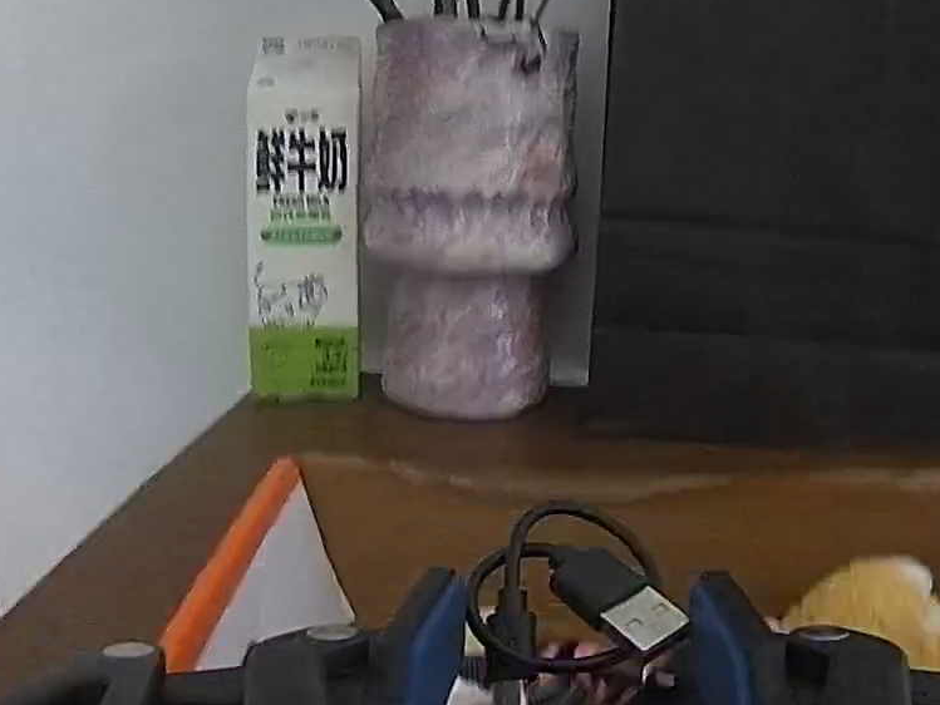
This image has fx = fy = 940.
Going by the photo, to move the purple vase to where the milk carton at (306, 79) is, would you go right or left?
left
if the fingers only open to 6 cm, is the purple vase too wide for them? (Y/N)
Y
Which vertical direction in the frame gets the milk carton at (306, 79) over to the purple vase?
down
